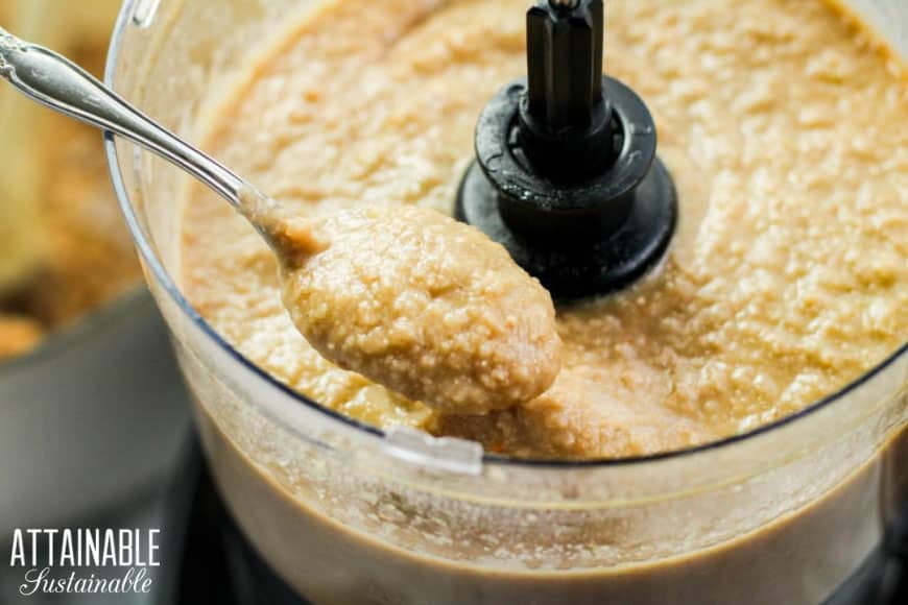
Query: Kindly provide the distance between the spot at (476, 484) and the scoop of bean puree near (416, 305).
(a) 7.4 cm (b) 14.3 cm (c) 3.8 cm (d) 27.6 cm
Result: (c) 3.8 cm
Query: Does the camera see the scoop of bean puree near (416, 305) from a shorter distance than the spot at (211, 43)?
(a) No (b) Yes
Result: (b) Yes
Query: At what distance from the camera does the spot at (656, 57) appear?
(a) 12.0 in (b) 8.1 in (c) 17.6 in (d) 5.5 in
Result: (c) 17.6 in
